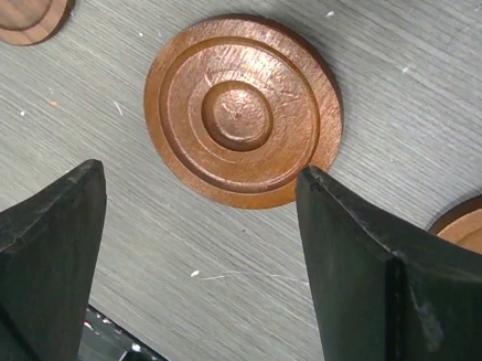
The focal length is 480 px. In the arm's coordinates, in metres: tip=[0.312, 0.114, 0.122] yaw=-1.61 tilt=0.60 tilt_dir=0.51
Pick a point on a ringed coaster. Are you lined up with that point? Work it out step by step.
Ringed coaster: at (243, 102)
Going straight down, the gripper lands at: (271, 82)
Offset right in the image ≈ -0.015 m
Offset up in the image ≈ -0.014 m
Image right, in the arm's axes = (cos(yaw), sin(yaw)) = (cos(-1.61), sin(-1.61)) = (-0.039, -0.999)
Image up, in the arm's axes = (-sin(yaw), cos(yaw)) = (0.999, -0.039)
Move = offset right × image right + offset up × image up = -0.015 × (-0.039, -0.999) + (-0.014) × (0.999, -0.039) = (-0.013, 0.016) m
Goal = tip + move = (0.312, 0.114) + (-0.013, 0.016) = (0.299, 0.130) m
Distance to move = √((-0.013)² + 0.016²) = 0.021 m
Lined up (within 0.02 m)? 0.021 ≥ 0.02, so no
